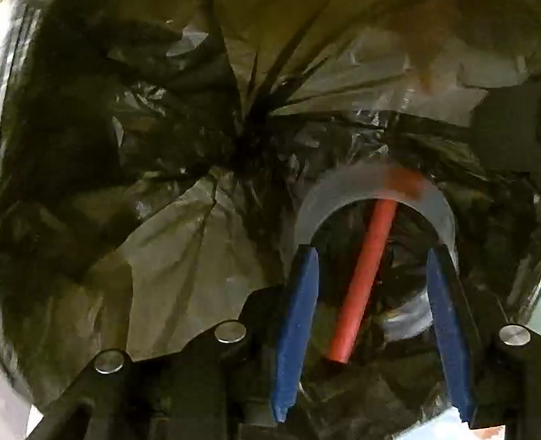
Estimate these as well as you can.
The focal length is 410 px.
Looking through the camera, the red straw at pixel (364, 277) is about 22 centimeters away.
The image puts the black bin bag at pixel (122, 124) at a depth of 17 centimeters.
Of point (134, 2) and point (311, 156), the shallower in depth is point (134, 2).
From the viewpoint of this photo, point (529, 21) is 14 centimeters away.
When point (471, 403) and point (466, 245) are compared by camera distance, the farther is point (466, 245).
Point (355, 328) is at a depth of 22 centimeters.
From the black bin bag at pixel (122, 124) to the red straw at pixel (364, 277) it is 15 centimeters.
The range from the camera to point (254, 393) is 7 centimeters.
